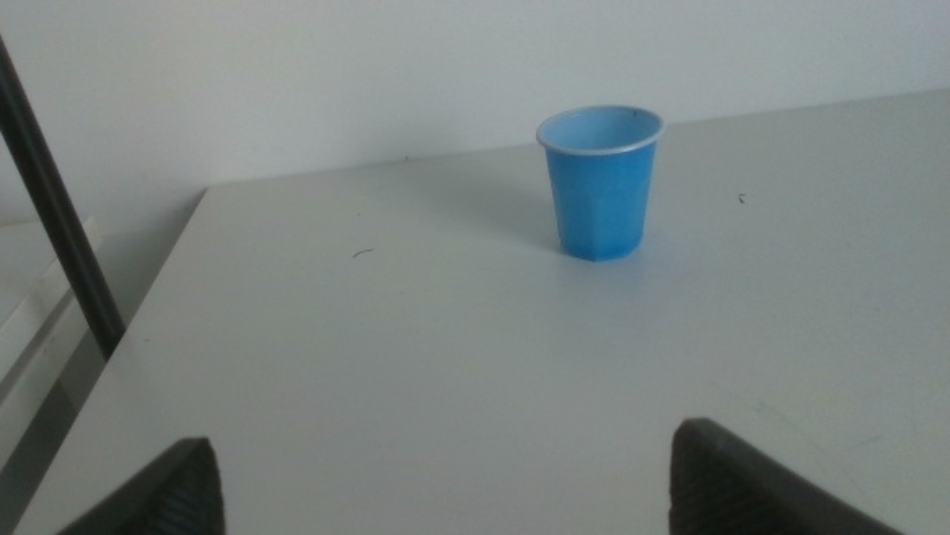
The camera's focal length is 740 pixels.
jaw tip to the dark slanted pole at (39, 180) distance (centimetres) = 37.3
